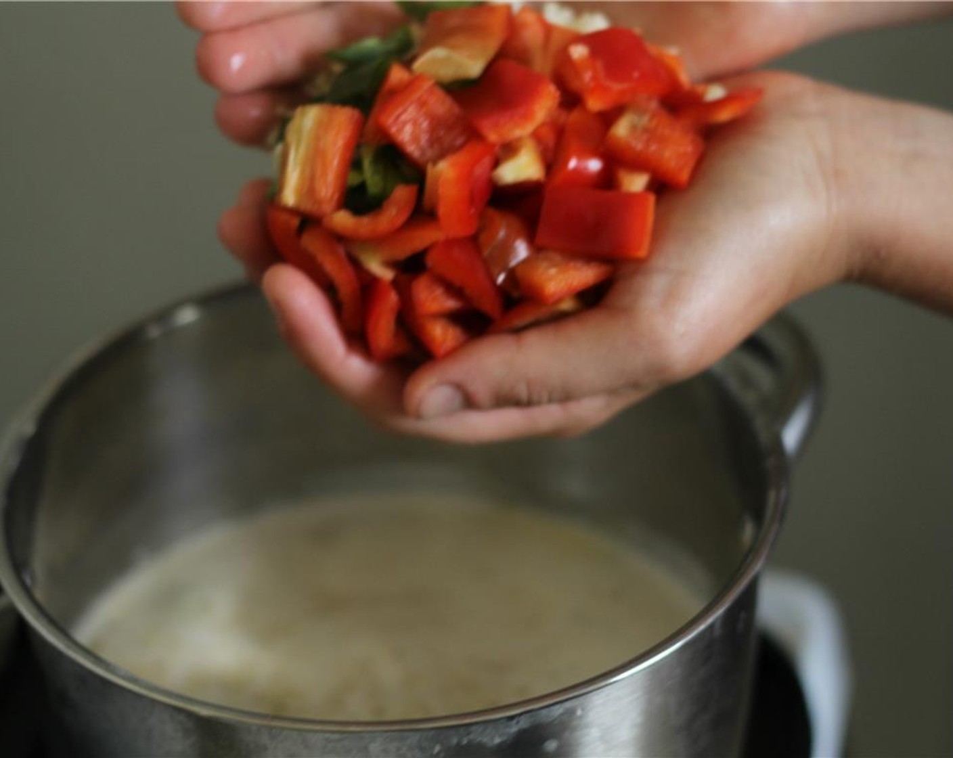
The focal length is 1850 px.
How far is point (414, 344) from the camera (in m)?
0.442
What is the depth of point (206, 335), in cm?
52.3
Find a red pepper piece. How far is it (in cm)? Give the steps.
Position in the image: (612, 69)
Edges: (556, 64), (672, 76)
Apparent size = √((672 − 556)² + (76 − 64)²) = 117 px
Physical size ≈ 2.7 cm
Distance = focal length × physical size / apparent size = 1850 × 2.7 / 117 = 42.7 cm
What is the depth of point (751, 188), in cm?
43.7
